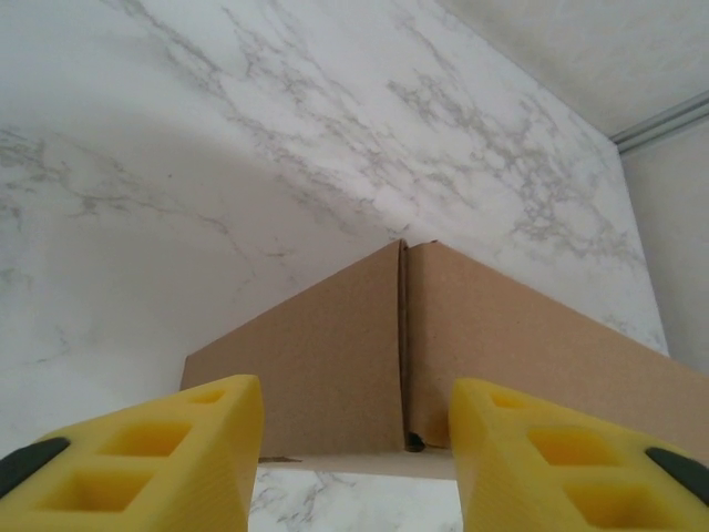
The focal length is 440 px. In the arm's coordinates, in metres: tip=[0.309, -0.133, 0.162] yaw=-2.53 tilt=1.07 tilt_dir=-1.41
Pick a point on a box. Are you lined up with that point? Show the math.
Box: at (443, 344)
Going straight down, the gripper lands at: (160, 420)
Offset right in the picture ≈ 0.021 m
Offset up in the picture ≈ 0.014 m
Picture right, in the arm's axes = (cos(yaw), sin(yaw)) = (cos(-2.53), sin(-2.53)) = (-0.819, -0.574)
Picture up, in the arm's axes = (-sin(yaw), cos(yaw)) = (0.574, -0.819)
Move = offset right · picture right + offset up · picture up = 0.021 · (-0.819, -0.574) + 0.014 · (0.574, -0.819) = (-0.009, -0.024) m
Goal = tip + move = (0.309, -0.133) + (-0.009, -0.024) = (0.300, -0.157) m
Distance to move = √((-0.009)² + (-0.024)²) = 0.026 m
Lined up (within 0.02 m)? 0.026 ≥ 0.02, so no
